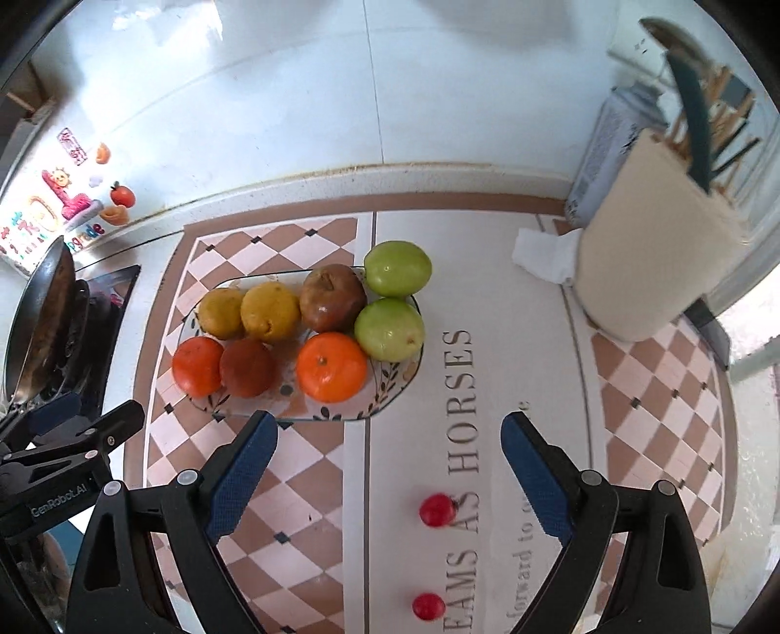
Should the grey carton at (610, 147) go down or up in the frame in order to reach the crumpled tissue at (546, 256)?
down
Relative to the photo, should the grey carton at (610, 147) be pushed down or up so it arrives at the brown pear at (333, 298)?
down
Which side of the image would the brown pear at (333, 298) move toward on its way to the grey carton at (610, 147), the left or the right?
right
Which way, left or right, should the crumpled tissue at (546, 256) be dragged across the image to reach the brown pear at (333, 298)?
left
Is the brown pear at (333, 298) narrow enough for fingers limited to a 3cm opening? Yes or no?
no
